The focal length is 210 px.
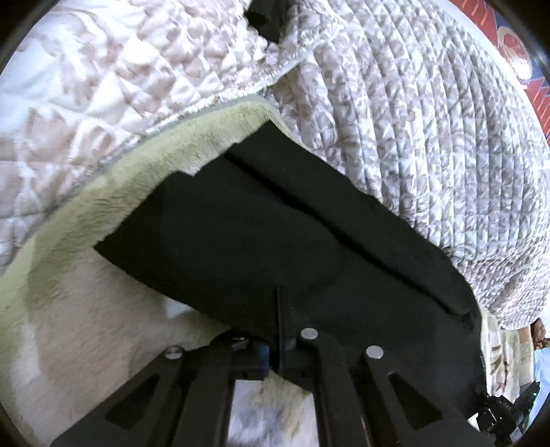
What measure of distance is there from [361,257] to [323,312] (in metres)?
0.084

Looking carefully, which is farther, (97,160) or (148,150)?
(148,150)

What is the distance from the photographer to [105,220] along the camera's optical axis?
93 millimetres

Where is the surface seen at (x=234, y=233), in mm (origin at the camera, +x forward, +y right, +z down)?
(133, -24, -1)

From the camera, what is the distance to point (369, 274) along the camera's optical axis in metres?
0.189

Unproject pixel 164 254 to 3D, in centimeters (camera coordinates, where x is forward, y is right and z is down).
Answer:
(10.0, -5.6, 0.9)

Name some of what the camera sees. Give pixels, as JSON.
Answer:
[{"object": "fleece blanket", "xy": [79, 330]}]

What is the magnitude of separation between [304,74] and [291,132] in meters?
0.100

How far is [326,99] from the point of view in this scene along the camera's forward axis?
266mm

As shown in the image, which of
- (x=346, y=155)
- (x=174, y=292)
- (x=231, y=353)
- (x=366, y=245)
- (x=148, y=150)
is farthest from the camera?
(x=346, y=155)

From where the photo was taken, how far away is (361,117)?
268 millimetres

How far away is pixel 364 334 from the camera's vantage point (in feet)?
0.482

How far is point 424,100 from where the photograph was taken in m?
0.230

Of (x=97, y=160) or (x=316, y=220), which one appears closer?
(x=97, y=160)

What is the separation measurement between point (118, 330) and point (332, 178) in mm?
247

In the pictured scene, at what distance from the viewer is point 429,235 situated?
341 millimetres

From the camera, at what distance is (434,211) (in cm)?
31.7

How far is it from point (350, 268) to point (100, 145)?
225 millimetres
